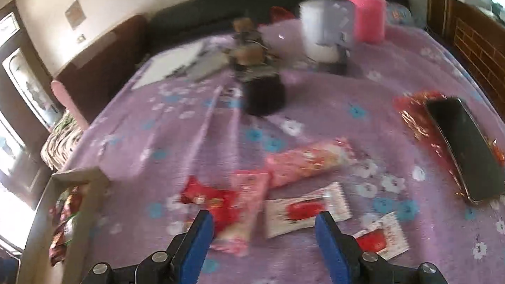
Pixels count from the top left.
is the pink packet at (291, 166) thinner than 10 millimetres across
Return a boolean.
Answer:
False
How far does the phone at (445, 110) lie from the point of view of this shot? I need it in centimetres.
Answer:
20.9
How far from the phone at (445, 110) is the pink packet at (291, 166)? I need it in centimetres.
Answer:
22.9
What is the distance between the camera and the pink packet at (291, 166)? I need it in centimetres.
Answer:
21.6
